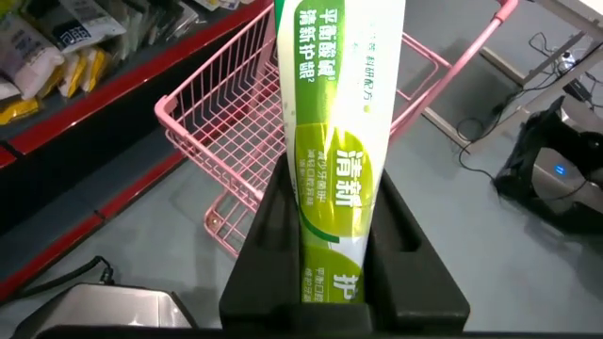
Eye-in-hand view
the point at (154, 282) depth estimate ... 1.105m.
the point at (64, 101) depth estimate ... 0.749m.
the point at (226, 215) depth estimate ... 1.203m.
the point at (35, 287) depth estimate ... 0.956m.
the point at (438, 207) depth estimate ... 1.377m.
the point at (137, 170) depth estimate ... 1.117m.
